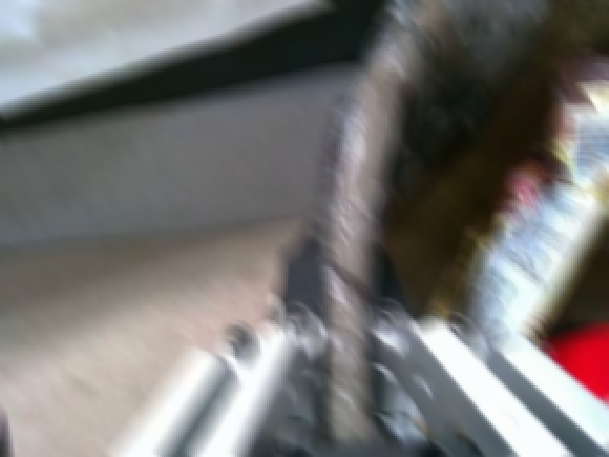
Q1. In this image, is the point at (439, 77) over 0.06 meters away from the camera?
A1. Yes

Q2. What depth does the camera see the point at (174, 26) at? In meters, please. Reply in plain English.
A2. Around 0.310 meters.

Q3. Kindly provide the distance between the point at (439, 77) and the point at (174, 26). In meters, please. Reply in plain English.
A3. I get 0.275 meters.

